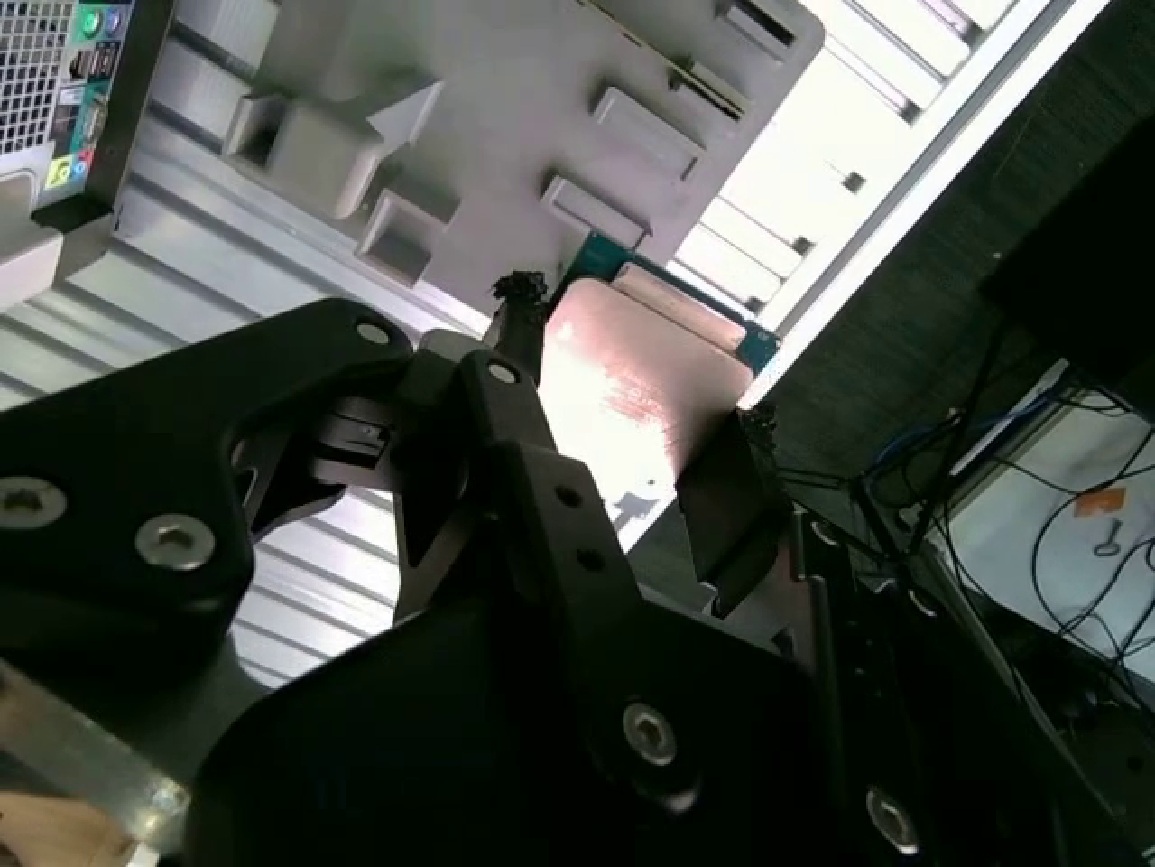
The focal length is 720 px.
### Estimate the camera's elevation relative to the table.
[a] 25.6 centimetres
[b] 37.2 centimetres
b

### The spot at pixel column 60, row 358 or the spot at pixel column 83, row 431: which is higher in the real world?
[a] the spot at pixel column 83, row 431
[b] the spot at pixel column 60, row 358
a

